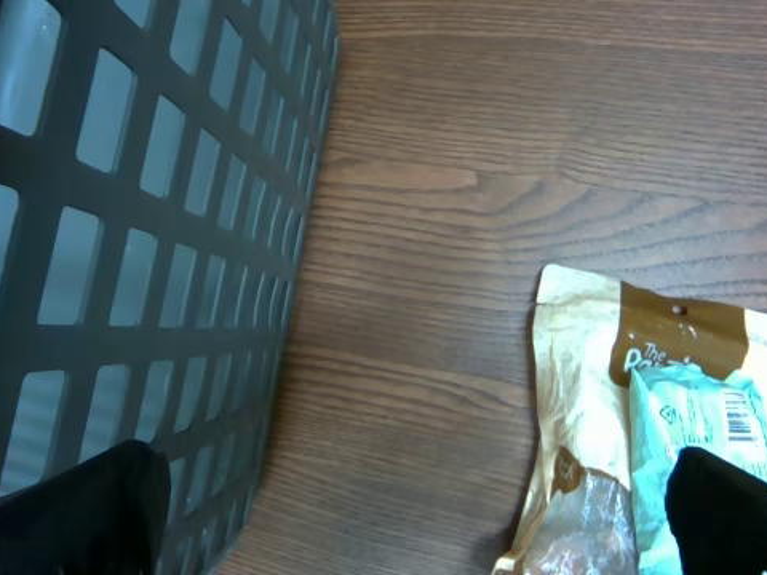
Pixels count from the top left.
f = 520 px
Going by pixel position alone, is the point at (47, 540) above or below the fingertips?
below

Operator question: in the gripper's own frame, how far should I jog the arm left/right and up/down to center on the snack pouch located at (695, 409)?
138 mm to the right, 88 mm down

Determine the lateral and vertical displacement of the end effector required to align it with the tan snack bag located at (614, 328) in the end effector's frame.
109 mm to the right, 66 mm down

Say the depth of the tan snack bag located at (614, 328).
~272 mm

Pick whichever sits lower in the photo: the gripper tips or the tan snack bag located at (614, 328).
the gripper tips

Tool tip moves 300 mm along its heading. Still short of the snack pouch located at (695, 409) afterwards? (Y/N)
N

